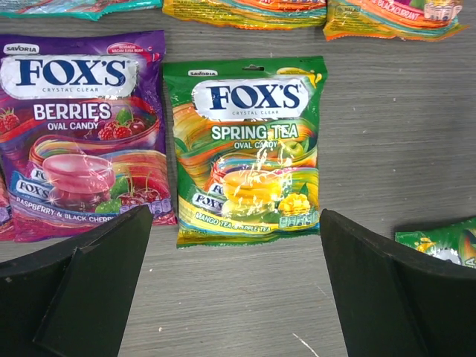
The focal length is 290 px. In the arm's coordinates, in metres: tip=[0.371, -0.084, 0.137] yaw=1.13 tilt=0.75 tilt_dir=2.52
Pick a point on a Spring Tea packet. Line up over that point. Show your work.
Spring Tea packet: pixel (247, 113)
Where the gripper would land: (216, 183)
Offset right in the picture ≈ 0.024 m
Offset up in the picture ≈ 0.057 m
Picture right, in the arm's axes = (cos(yaw), sin(yaw)) = (cos(1.13), sin(1.13)) = (0.427, 0.904)
Picture up, in the arm's axes = (-sin(yaw), cos(yaw)) = (-0.904, 0.427)
Move = offset right * picture right + offset up * picture up = 0.024 * (0.427, 0.904) + 0.057 * (-0.904, 0.427) = (-0.041, 0.046) m
New position = tip + move = (0.371, -0.084) + (-0.041, 0.046) = (0.330, -0.038) m
Length of the move = sqrt((-0.041)^2 + 0.046^2) = 0.062 m
Lined up already (within 0.02 m)? 0.062 >= 0.02, so no
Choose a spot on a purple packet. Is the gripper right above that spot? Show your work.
Purple packet: pixel (83, 124)
Where the gripper would land: (216, 183)
Offset right in the picture ≈ -0.098 m
Offset up in the picture ≈ 0.046 m
Picture right, in the arm's axes = (cos(yaw), sin(yaw)) = (cos(1.13), sin(1.13)) = (0.427, 0.904)
Picture up, in the arm's axes = (-sin(yaw), cos(yaw)) = (-0.904, 0.427)
Move = offset right * picture right + offset up * picture up = -0.098 * (0.427, 0.904) + 0.046 * (-0.904, 0.427) = (-0.083, -0.069) m
New position = tip + move = (0.371, -0.084) + (-0.083, -0.069) = (0.288, -0.153) m
Length of the move = sqrt((-0.083)^2 + (-0.069)^2) = 0.108 m
Lined up (within 0.02 m)? 0.108 >= 0.02, so no
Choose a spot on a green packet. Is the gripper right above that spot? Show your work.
Green packet: pixel (451, 243)
Where the gripper would land: (216, 183)
Offset right in the picture ≈ 0.246 m
Offset up in the picture ≈ -0.069 m
Picture right, in the arm's axes = (cos(yaw), sin(yaw)) = (cos(1.13), sin(1.13)) = (0.427, 0.904)
Picture up, in the arm's axes = (-sin(yaw), cos(yaw)) = (-0.904, 0.427)
Move = offset right * picture right + offset up * picture up = 0.246 * (0.427, 0.904) + (-0.069) * (-0.904, 0.427) = (0.167, 0.193) m
New position = tip + move = (0.371, -0.084) + (0.167, 0.193) = (0.538, 0.109) m
Length of the move = sqrt(0.167^2 + 0.193^2) = 0.255 m
Lined up (within 0.02 m)? 0.255 >= 0.02, so no
